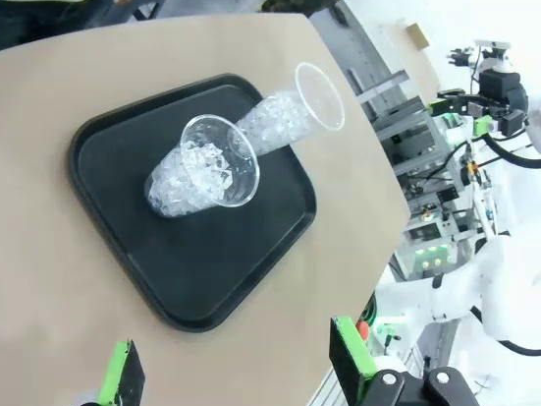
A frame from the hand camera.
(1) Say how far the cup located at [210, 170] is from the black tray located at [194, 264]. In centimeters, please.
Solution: About 11.8cm apart.
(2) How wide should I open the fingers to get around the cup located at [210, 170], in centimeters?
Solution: Around 11.0cm, I'd say.
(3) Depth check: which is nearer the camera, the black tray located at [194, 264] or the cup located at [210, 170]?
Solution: The cup sits closer.
